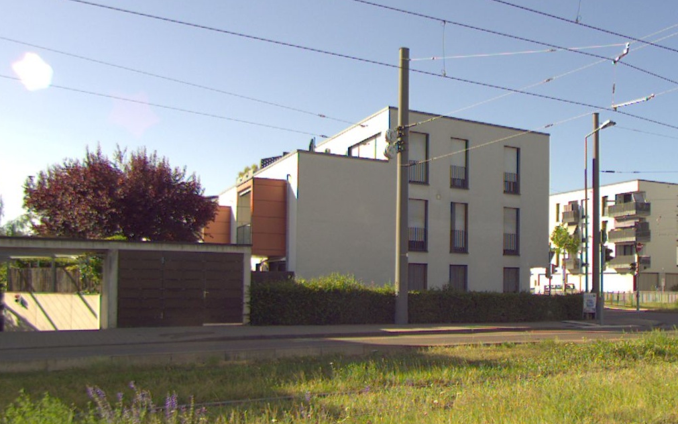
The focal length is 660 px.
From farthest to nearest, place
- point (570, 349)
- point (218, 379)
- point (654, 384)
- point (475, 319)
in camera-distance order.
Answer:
point (475, 319) → point (570, 349) → point (218, 379) → point (654, 384)

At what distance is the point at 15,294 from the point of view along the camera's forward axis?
30.0m

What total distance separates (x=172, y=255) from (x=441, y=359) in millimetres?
12594

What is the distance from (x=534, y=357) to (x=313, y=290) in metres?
12.1

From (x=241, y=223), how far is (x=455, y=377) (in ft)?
66.1

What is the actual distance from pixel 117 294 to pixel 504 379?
575 inches

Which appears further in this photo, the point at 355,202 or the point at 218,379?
the point at 355,202

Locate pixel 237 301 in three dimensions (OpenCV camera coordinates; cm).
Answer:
(-333, 287, 2233)

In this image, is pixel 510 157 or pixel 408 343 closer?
pixel 408 343

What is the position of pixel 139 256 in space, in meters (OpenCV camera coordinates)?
(-6.11, 1.35, 21.26)

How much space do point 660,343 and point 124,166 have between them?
2258cm

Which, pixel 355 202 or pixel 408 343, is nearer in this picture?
pixel 408 343

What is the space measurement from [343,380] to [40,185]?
25.8m

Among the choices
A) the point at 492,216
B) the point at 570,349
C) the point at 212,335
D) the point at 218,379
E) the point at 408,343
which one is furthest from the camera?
the point at 492,216

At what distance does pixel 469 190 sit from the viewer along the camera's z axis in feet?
102

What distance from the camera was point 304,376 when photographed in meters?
9.94

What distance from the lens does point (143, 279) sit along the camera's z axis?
21.3m

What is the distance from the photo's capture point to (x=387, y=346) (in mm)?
14263

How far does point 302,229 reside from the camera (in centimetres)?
2729

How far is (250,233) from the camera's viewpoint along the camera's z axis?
91.0 ft

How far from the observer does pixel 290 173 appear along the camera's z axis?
2777cm

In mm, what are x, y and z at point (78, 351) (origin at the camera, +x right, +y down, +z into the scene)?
(-5030, 2631, 13364)

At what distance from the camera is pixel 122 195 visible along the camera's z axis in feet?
91.1
